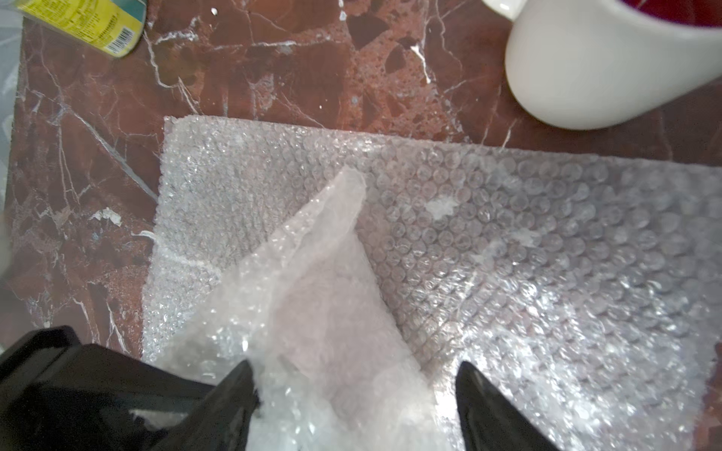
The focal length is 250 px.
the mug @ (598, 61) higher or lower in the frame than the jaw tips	higher
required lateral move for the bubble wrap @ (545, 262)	right
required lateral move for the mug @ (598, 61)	right
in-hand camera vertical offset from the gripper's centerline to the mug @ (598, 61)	up by 10 centimeters
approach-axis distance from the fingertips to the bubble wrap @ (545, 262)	6 centimeters
